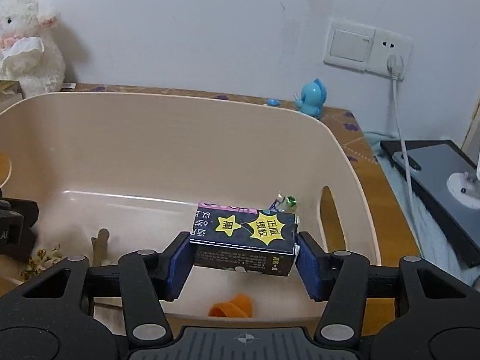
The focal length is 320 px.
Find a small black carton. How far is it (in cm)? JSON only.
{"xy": [245, 235], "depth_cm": 13.4}
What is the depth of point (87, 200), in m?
0.316
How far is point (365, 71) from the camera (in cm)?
56.8
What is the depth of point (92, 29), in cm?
53.6
